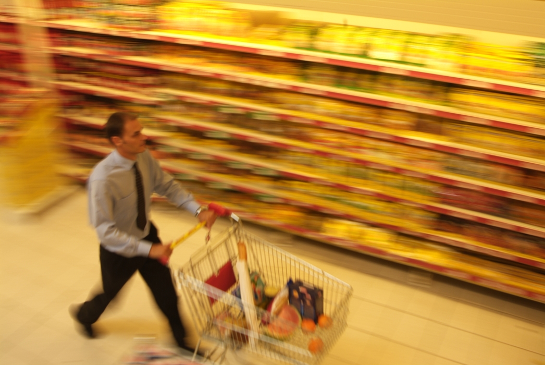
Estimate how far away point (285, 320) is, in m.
2.021
